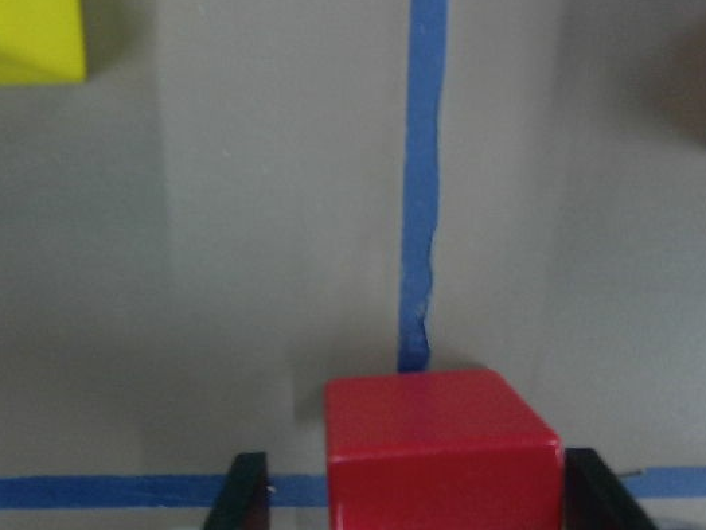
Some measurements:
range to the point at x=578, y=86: 6.6 inches
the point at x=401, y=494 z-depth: 5.0 inches
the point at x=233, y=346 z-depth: 6.8 inches
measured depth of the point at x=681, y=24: 6.5 inches
